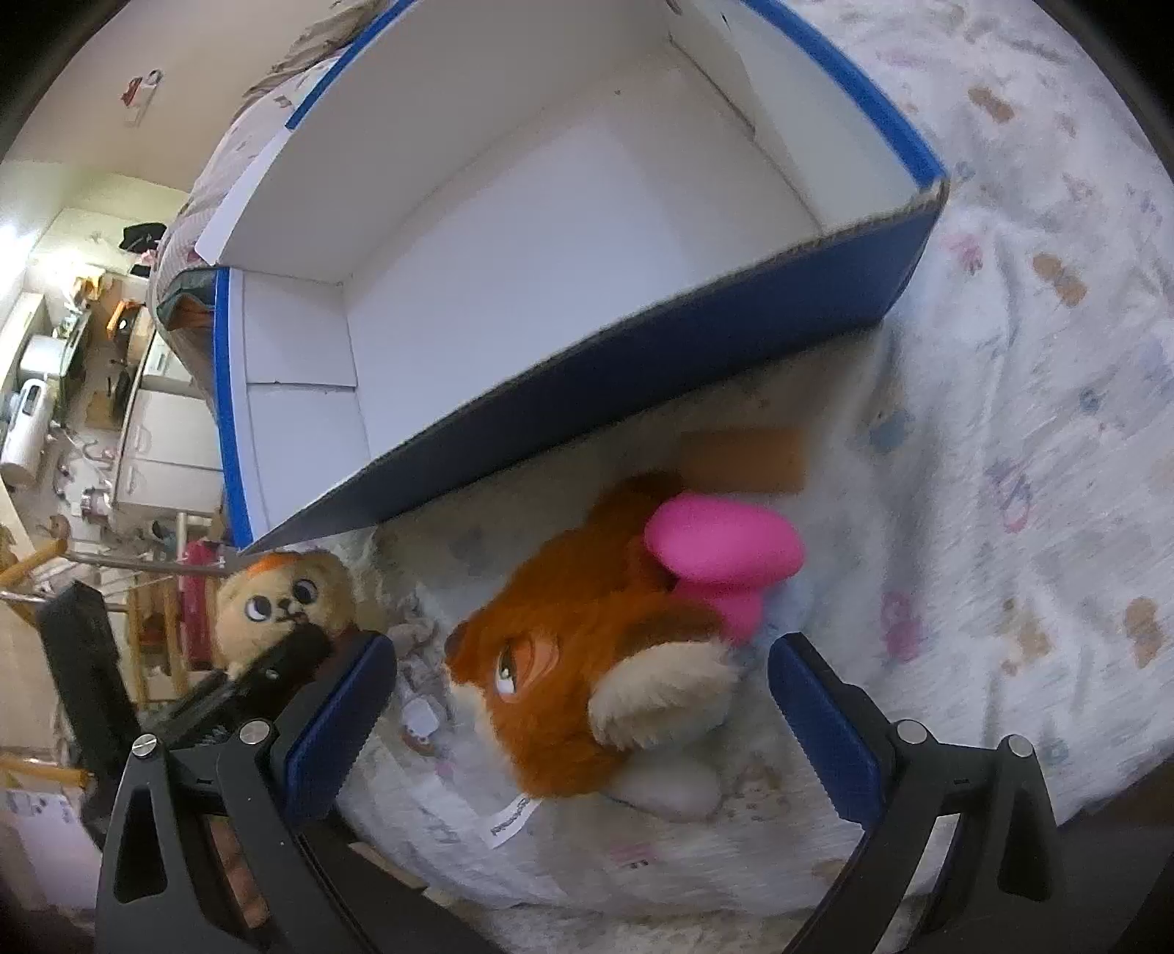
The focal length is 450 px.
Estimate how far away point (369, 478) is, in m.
0.142
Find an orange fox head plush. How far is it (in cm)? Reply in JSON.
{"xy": [585, 664], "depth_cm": 12.1}
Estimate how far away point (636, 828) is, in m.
0.169
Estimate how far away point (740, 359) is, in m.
0.147
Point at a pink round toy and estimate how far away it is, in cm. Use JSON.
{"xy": [727, 551], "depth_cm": 10.5}
